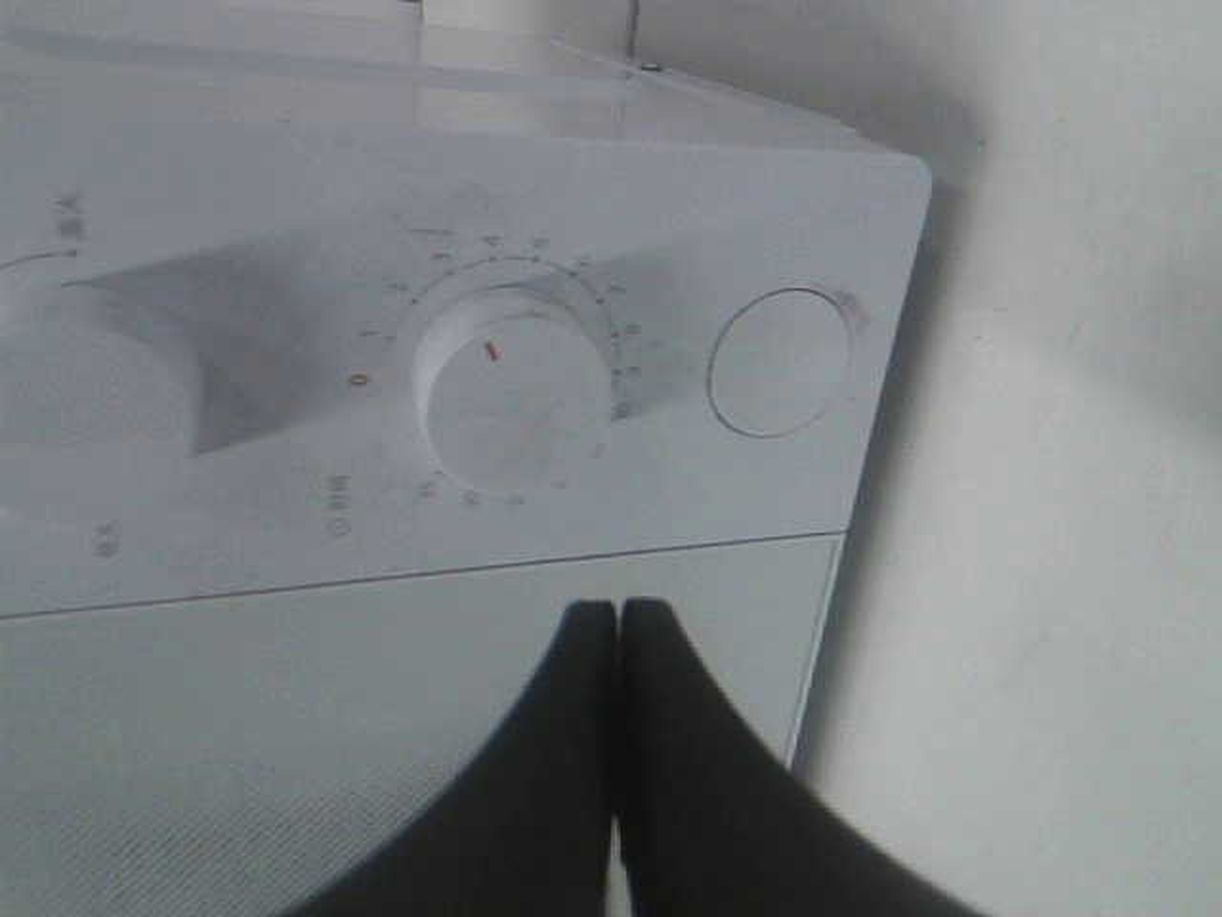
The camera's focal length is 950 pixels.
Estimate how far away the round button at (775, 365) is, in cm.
21.5
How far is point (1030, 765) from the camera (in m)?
0.205
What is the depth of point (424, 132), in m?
0.169
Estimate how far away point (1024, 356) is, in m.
0.205
